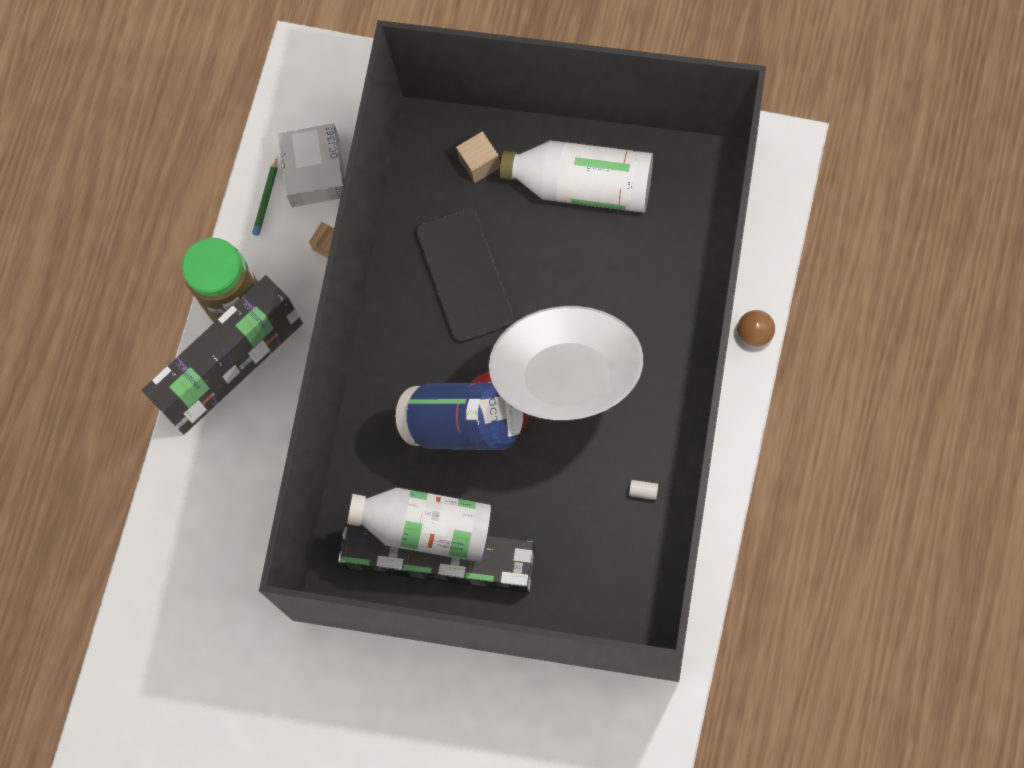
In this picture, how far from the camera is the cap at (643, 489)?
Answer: From the viewpoint of this photo, the cap at (643, 489) is 1.89 meters away.
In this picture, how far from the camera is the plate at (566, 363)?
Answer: From the viewpoint of this photo, the plate at (566, 363) is 1.84 meters away.
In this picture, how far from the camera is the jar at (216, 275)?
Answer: From the viewpoint of this photo, the jar at (216, 275) is 1.89 meters away.
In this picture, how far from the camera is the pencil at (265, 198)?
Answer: From the viewpoint of this photo, the pencil at (265, 198) is 2.03 meters away.
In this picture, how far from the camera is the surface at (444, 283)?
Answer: From the viewpoint of this photo, the surface at (444, 283) is 1.98 meters away.
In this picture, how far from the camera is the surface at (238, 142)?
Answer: From the viewpoint of this photo, the surface at (238, 142) is 2.76 meters away.
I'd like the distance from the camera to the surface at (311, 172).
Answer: The surface at (311, 172) is at a depth of 2.01 meters.
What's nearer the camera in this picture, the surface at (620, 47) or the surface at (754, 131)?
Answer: In the comparison between the surface at (620, 47) and the surface at (754, 131), the closer to the camera is the surface at (754, 131).
